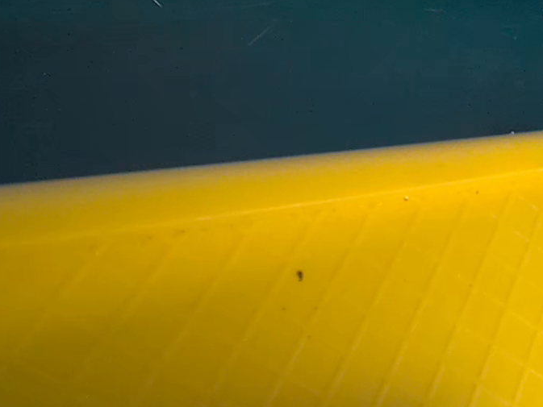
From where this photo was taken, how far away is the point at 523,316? 12.2 cm
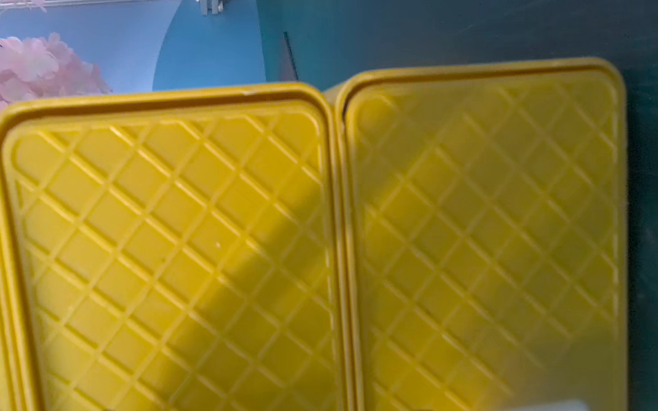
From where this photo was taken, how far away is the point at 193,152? 8.9 cm
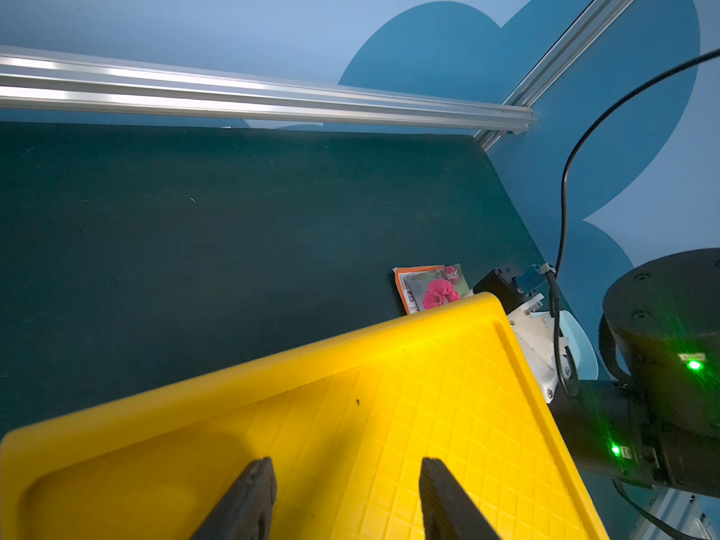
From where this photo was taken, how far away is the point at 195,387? 10.0 cm
